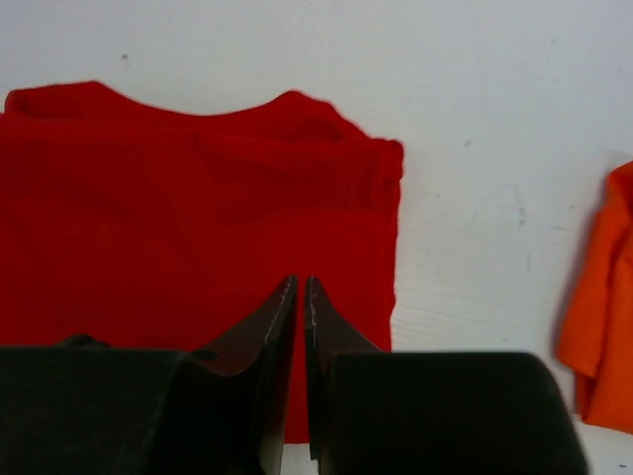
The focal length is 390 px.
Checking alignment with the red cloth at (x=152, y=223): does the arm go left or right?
left
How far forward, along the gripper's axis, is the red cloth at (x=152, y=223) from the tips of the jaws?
roughly 8.5 cm
